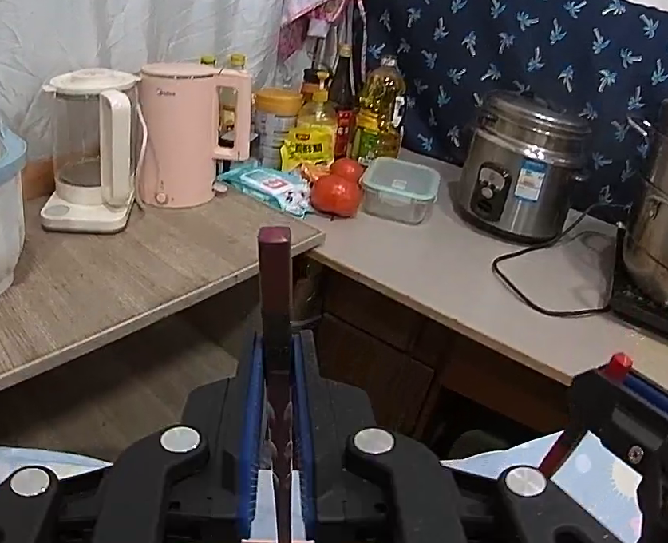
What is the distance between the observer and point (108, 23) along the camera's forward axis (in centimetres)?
72.2

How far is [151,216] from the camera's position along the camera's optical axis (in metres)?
0.758

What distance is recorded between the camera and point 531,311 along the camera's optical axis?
0.736 meters

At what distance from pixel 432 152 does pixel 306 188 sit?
1.814ft

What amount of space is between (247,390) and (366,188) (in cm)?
84.9

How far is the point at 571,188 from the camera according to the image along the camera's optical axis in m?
0.891

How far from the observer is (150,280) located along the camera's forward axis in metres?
0.609

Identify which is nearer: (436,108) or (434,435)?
(434,435)

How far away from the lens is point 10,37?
572mm

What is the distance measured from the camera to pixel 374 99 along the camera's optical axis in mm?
1029

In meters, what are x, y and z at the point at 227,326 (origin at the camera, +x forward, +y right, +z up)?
(0.994, -0.216, -0.115)

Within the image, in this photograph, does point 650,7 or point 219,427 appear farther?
point 650,7

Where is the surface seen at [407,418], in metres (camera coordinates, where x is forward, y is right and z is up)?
(0.990, 0.157, -0.308)

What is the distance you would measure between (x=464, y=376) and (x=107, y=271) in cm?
59.7

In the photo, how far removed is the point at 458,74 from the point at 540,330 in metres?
0.752

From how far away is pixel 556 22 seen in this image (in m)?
0.942

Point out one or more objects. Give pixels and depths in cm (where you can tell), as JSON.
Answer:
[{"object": "rice cooker", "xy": [524, 170], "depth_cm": 85.1}, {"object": "wooden table", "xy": [84, 290], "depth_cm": 56.2}, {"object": "clear kettle", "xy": [88, 154]}, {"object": "dark maroon chopstick", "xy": [277, 274], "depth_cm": 10.8}, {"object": "pink kettle", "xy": [184, 134], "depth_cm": 73.9}]

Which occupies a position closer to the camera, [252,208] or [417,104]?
[252,208]
